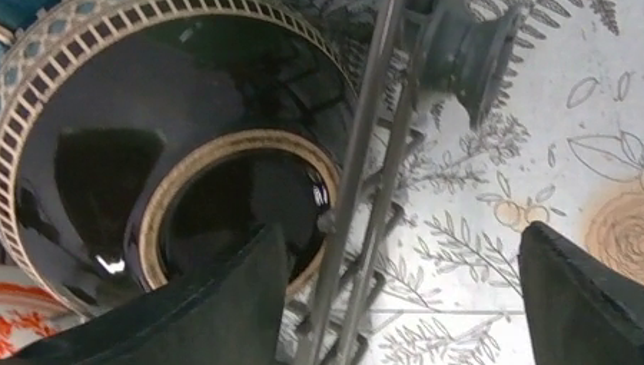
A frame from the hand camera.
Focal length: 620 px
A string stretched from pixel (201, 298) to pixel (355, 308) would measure 15.6 centimetres.
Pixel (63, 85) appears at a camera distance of 14.3 centimetres.
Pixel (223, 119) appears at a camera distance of 14.1 centimetres.
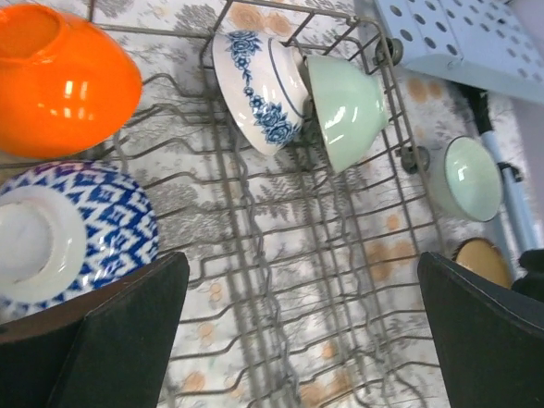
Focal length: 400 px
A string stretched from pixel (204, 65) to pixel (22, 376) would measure 38.3 centimetres.
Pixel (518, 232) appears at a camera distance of 51.1 centimetres.
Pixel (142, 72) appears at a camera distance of 38.0 centimetres.
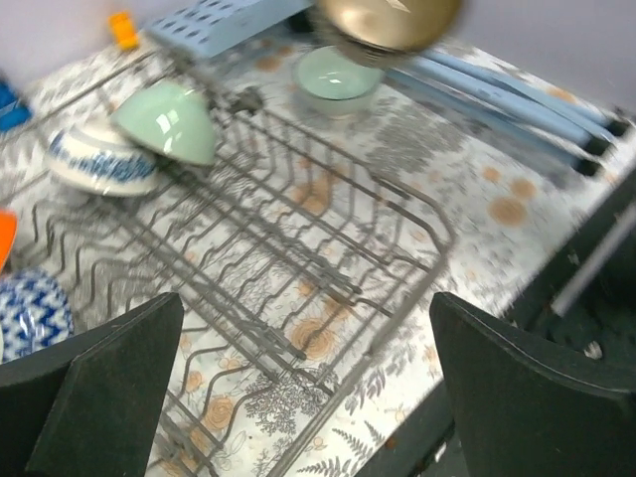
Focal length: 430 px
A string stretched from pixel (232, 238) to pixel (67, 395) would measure 39.4 centimetres.
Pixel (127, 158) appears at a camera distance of 44.1 centimetres.
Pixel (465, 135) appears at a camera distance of 54.4 centimetres.
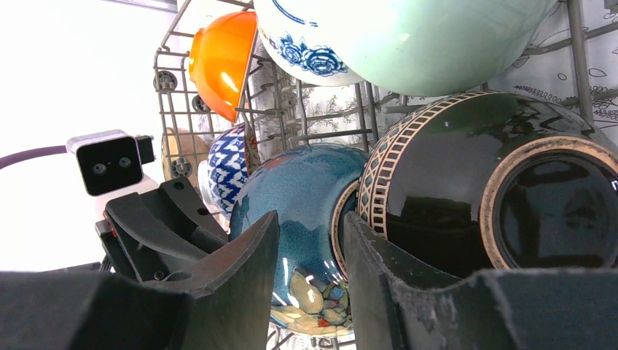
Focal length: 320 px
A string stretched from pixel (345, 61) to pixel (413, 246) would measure 9.3 centimetres.
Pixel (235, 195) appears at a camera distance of 29.2 centimetres.
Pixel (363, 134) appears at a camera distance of 26.3 centimetres.
